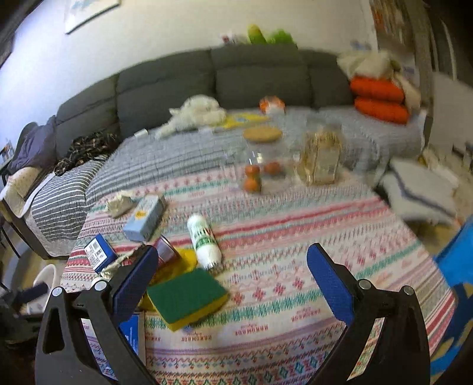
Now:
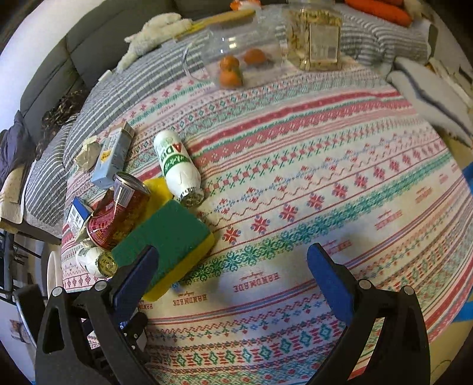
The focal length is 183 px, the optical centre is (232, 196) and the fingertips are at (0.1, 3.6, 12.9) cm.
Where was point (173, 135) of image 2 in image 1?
[204, 220]
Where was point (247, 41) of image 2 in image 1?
[270, 157]
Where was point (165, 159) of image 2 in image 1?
[199, 237]
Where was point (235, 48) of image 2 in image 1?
[260, 161]
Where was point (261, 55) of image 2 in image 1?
[278, 167]
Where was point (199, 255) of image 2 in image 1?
[212, 308]
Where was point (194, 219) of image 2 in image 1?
[216, 282]
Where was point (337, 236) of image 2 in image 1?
[310, 305]
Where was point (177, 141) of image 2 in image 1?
[207, 226]
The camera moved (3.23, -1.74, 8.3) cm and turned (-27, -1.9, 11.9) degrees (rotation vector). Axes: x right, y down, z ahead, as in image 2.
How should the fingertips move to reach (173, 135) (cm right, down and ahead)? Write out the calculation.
Same point in image 1: (204, 220)
Lens distortion: too large to triangulate
Depth by eye ≈ 21.4 cm
Right of the camera ≈ -7.5 cm
Down from the camera ≈ -7.7 cm
Offset = (right, down, depth) − fingertips = (-7.5, -7.7, 21.4) − (0.1, 3.6, 12.9) = (-7.6, -11.3, 8.5) cm
Would the fingertips close on that exact spot? no
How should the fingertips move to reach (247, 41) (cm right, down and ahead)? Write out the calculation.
Same point in image 1: (270, 157)
Lens distortion: too large to triangulate
Depth by eye ≈ 19.2 cm
Right of the camera ≈ 2.2 cm
Down from the camera ≈ -22.3 cm
Offset = (right, down, depth) − fingertips = (2.2, -22.3, 19.2) − (0.1, 3.6, 12.9) = (2.1, -25.9, 6.3) cm
Would the fingertips close on that exact spot? no
